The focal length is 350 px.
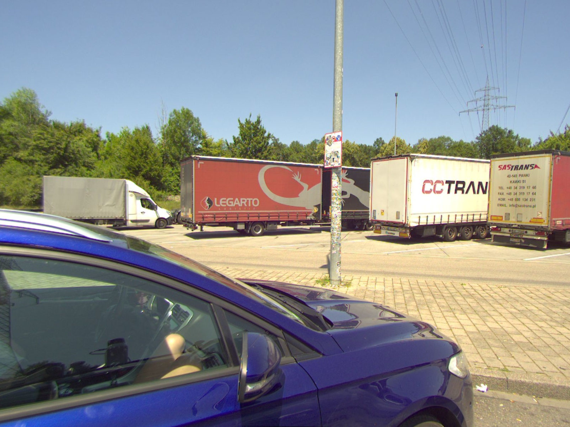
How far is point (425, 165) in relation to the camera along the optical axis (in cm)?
1621

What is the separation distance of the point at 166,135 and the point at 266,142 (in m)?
12.8

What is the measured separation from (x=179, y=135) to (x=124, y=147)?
5984mm

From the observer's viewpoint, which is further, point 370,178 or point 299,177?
point 299,177

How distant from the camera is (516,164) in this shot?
15.1 meters

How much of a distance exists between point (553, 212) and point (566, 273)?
7.36 meters

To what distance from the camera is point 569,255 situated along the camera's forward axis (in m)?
12.5

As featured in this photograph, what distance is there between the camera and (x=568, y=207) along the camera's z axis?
49.7 ft

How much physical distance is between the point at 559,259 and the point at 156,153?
4080cm

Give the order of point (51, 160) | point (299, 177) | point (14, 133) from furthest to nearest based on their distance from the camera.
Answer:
point (14, 133) > point (51, 160) > point (299, 177)

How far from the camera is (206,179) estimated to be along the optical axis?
17.7 m

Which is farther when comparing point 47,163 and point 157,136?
point 157,136

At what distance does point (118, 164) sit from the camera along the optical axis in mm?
38427

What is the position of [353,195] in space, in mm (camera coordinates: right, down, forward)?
(4360, -1119, 22423)

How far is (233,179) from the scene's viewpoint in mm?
18344

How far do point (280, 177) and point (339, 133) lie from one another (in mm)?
13460

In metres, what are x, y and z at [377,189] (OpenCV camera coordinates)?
(4.57, -1.17, 17.33)

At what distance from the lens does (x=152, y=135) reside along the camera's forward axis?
149ft

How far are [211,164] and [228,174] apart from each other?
3.42ft

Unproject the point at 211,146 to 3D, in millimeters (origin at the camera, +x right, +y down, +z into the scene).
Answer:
(-8991, -7928, 43354)

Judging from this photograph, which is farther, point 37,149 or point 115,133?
point 115,133

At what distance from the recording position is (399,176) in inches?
633

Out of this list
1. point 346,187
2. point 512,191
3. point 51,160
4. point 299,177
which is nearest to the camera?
point 512,191
